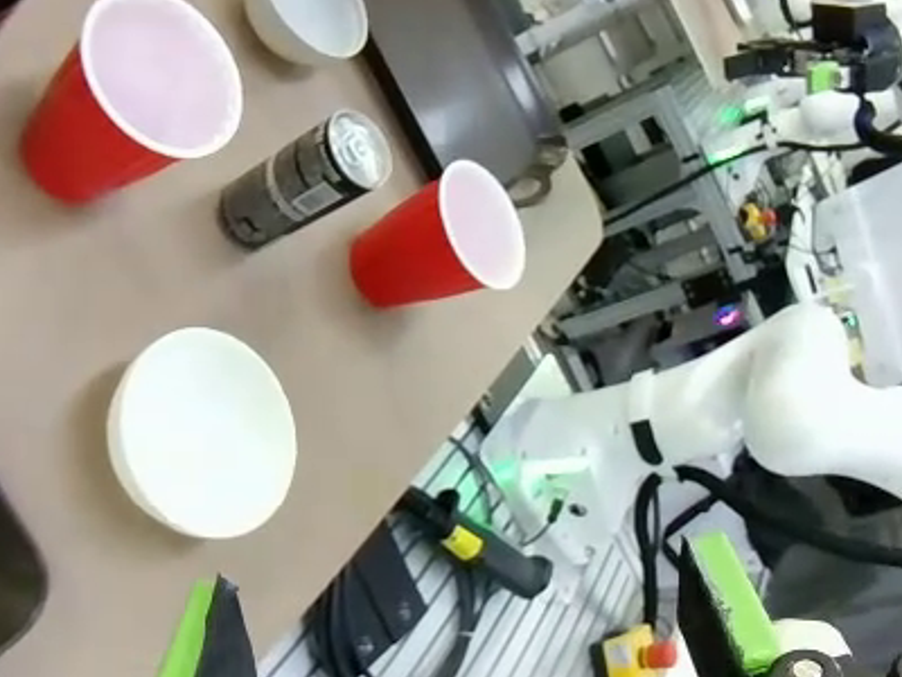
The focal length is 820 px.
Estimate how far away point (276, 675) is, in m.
0.607
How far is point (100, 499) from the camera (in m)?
0.402
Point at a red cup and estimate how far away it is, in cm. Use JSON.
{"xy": [452, 242], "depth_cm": 54.2}
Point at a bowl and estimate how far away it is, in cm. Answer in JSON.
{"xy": [201, 420], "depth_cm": 41.8}
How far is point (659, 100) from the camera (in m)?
2.103
